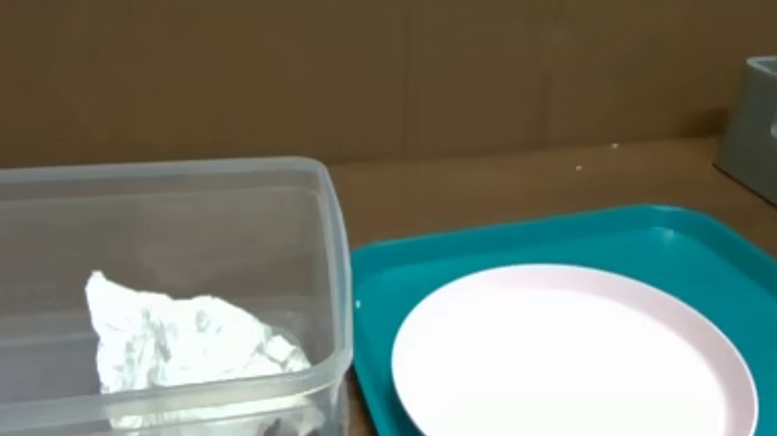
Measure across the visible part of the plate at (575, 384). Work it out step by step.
True size: about 18.2 cm
Edge pixels: (392, 349), (752, 432)
Size in the image = sqrt((752 - 392)^2 + (432 - 349)^2) = 369 px
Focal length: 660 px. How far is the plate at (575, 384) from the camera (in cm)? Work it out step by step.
Distance = focal length * true size / size in the image = 660 * 18.2 / 369 = 32.6 cm
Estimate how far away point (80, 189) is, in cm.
33.6
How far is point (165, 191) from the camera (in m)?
0.34
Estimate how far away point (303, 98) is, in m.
0.58
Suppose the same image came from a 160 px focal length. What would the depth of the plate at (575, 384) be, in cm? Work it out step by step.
Distance = focal length * true size / size in the image = 160 * 18.2 / 369 = 7.9 cm
